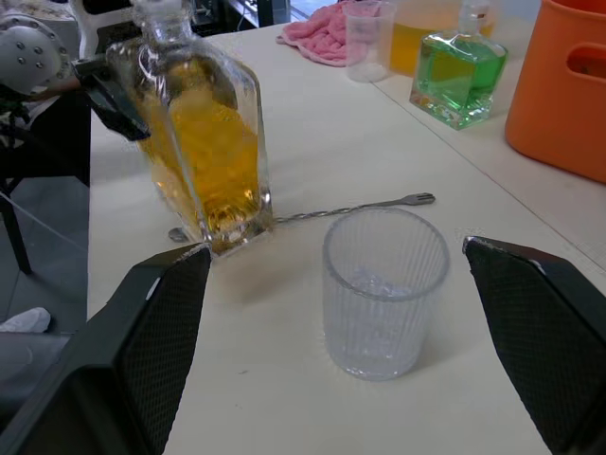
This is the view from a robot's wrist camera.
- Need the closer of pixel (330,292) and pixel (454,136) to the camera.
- Pixel (330,292)
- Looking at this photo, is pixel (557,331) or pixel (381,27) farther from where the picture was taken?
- Pixel (381,27)
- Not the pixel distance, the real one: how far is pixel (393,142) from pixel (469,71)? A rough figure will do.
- 4 inches
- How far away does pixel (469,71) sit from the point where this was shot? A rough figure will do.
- 16 inches
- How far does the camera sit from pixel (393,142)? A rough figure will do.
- 17 inches
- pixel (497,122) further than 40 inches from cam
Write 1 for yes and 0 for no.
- 0
